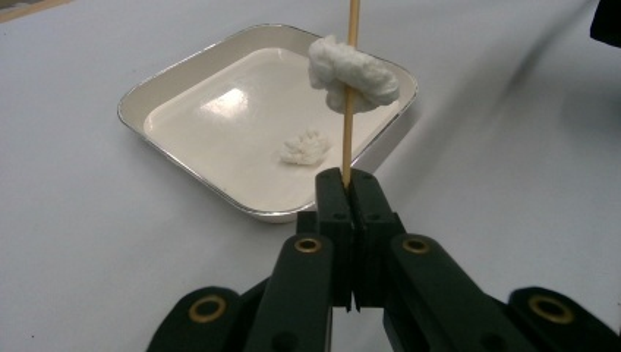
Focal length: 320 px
1. Locate the smaller cotton tuft in 3D relative to the camera. Output x, y, z in centimeters, where the axes are x right, y down, z forward.
(-0.3, -1.7, 18.6)
